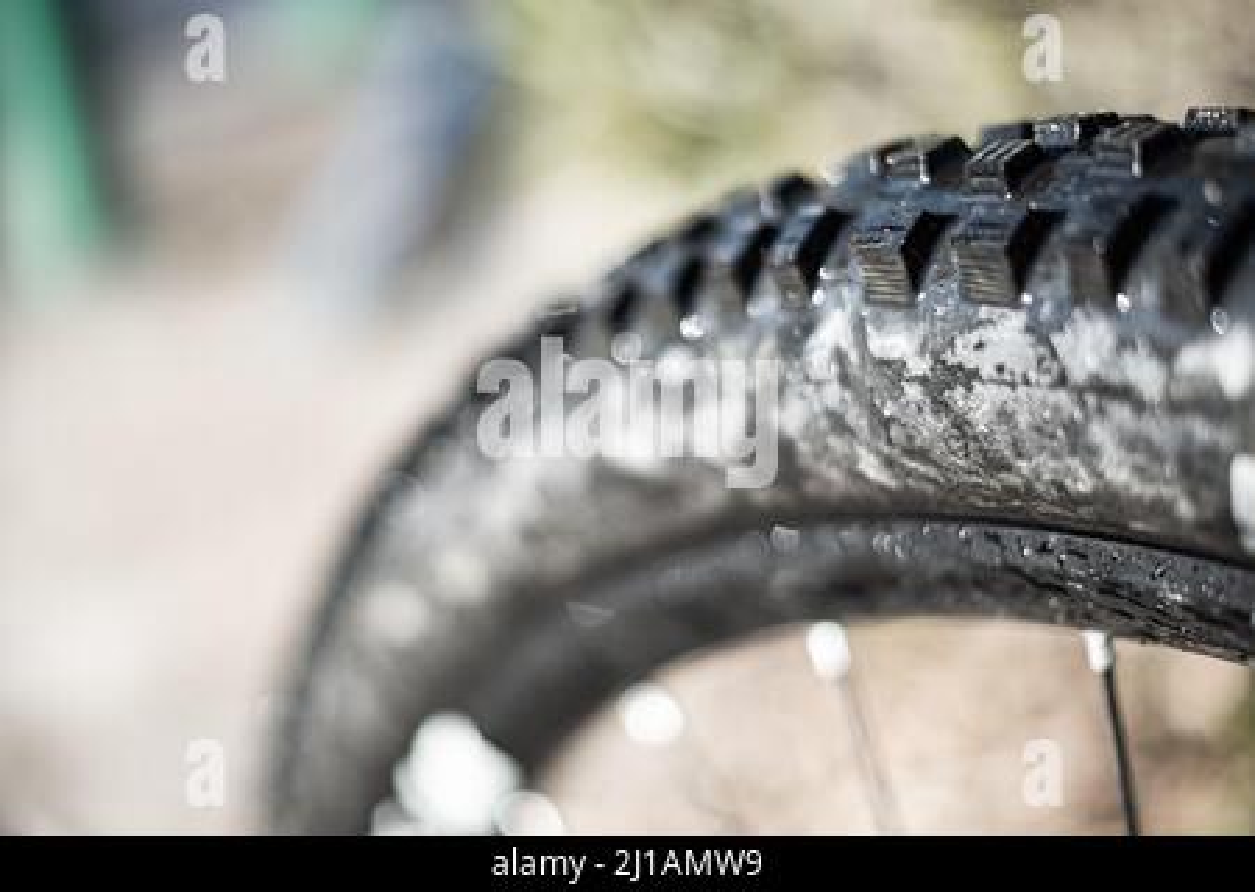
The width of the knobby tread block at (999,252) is 0.5 in.
